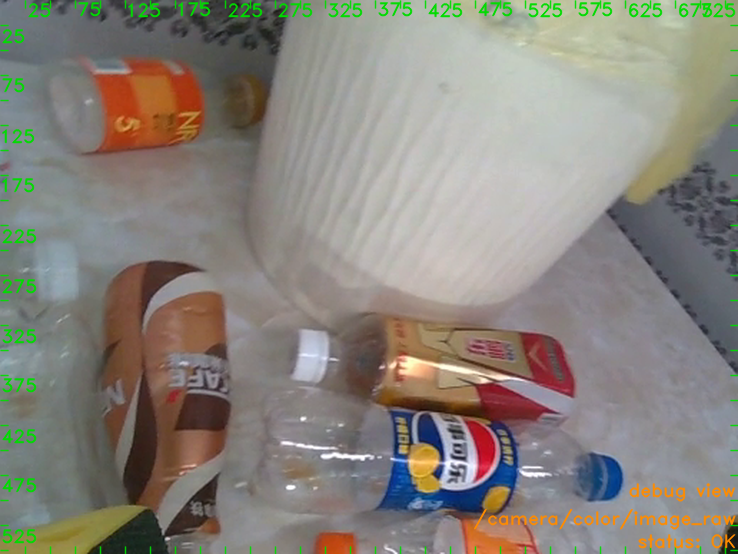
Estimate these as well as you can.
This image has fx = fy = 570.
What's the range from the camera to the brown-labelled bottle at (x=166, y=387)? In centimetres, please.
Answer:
25.4 cm
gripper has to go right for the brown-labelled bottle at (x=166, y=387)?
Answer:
no
